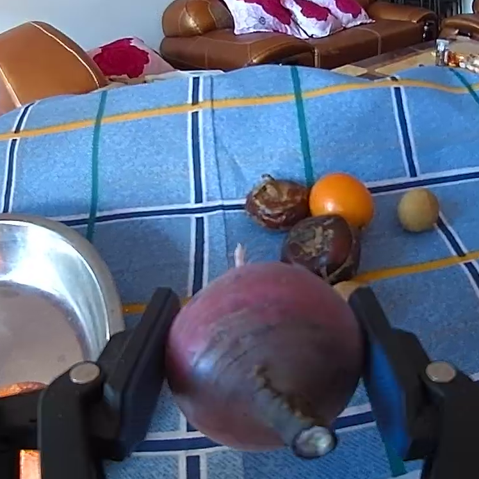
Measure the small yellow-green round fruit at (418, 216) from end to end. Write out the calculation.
Actual span ~ 2.8 cm
Edges: (417, 188), (419, 233)
Apparent span = sqrt((419 - 417)**2 + (233 - 188)**2) = 45 px
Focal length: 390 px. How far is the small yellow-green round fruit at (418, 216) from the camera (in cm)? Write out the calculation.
Depth = focal length * actual span / apparent span = 390 * 2.8 / 45 = 24.3 cm
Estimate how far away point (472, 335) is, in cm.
16.7
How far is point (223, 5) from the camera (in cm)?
223.5
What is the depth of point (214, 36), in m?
2.146
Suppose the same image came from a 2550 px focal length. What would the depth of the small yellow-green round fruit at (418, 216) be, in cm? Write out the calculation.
Depth = focal length * actual span / apparent span = 2550 * 2.8 / 45 = 158.7 cm
